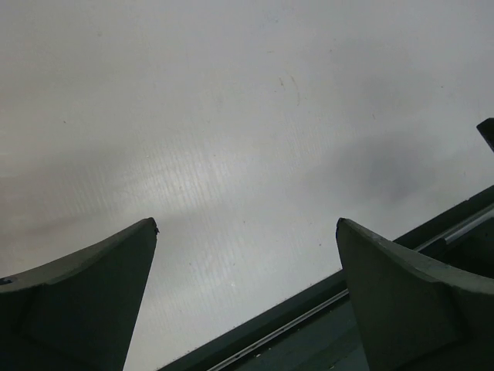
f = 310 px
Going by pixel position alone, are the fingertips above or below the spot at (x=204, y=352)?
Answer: above
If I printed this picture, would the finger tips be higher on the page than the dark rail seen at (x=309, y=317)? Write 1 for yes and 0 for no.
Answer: 1
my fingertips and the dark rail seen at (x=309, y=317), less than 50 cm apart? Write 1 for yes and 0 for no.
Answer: 1
